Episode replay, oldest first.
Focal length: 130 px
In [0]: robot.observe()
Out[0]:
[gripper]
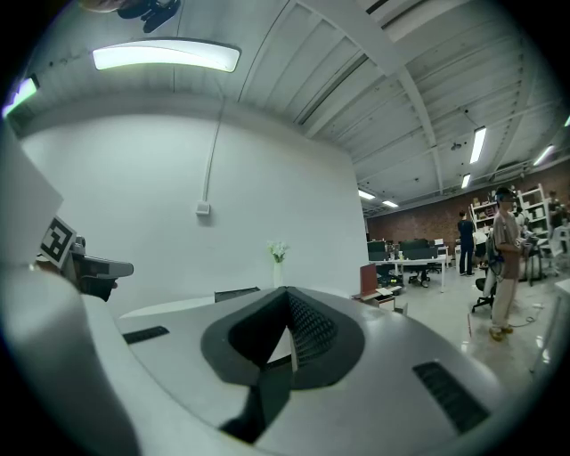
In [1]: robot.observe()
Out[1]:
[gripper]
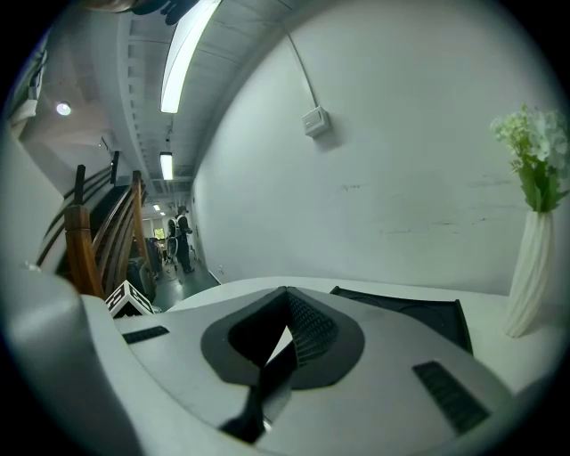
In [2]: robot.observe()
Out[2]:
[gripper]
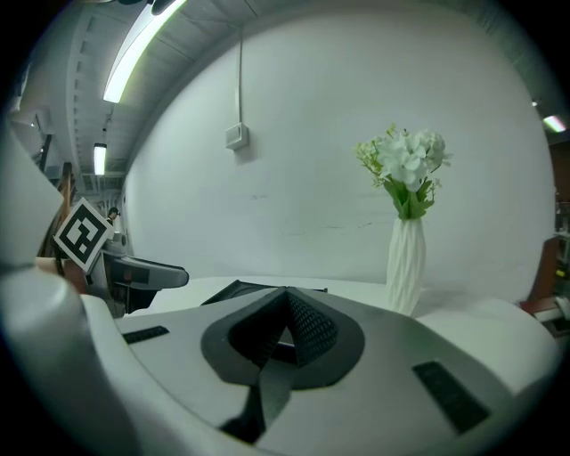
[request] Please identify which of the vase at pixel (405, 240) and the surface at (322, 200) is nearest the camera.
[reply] vase at pixel (405, 240)
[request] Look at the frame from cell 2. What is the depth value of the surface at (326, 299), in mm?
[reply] 86
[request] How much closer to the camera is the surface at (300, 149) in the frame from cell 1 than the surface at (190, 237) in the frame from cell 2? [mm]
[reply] 207
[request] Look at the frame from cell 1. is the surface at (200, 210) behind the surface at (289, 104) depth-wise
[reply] yep
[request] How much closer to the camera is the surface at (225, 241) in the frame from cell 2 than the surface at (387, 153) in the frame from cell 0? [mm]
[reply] 1500
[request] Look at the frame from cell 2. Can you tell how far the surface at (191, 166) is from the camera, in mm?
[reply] 674
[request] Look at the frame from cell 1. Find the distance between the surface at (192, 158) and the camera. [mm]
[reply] 2814
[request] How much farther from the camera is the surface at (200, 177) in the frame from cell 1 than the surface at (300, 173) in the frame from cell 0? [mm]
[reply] 936
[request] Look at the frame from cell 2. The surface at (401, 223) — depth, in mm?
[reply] 194
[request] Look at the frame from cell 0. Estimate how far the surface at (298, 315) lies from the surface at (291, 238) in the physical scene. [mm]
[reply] 1097
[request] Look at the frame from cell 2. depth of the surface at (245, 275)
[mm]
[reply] 590
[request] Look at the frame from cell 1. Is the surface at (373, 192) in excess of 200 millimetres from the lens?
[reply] yep
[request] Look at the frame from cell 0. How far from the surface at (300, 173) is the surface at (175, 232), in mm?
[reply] 1258
